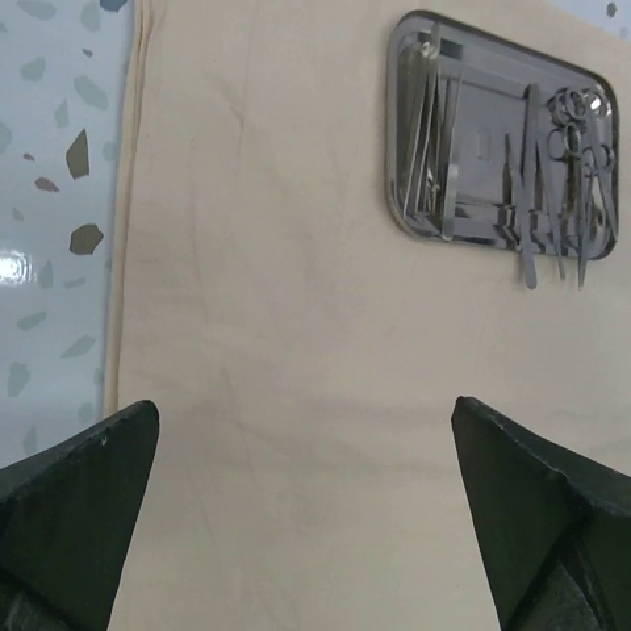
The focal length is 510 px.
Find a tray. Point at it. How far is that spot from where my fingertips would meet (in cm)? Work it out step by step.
Where the fingertips would meet: pixel (306, 404), depth ≈ 14.8 cm
Tray: pixel (497, 69), depth ≈ 40.1 cm
Forward = object depth - fingertip depth = 40.1 - 14.8 = 25.3 cm
Right of the fingertips ≈ 13.7 cm
Down from the fingertips ≈ -22.2 cm
Distance = √(forward² + right² + down²) = √(25.3² + 13.7² + (-22.2)²) = 36.3 cm
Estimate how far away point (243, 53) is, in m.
0.314
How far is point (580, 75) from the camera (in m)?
0.443
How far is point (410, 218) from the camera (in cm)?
36.1
